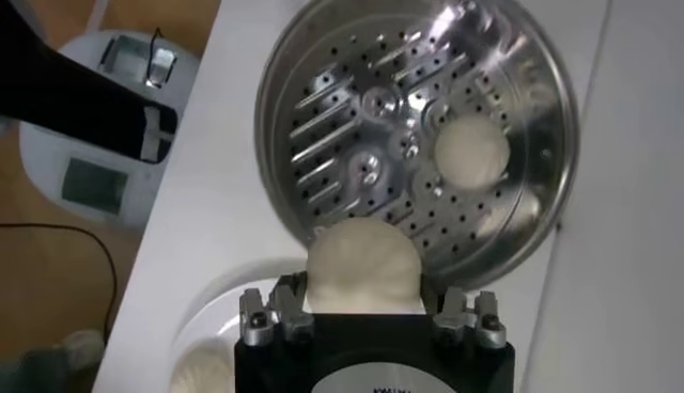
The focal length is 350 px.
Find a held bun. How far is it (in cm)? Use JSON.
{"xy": [363, 267], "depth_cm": 21.7}
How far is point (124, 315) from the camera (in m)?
0.485
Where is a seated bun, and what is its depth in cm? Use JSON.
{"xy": [468, 153], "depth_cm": 35.0}
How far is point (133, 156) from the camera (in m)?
0.973
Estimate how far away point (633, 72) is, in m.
0.569
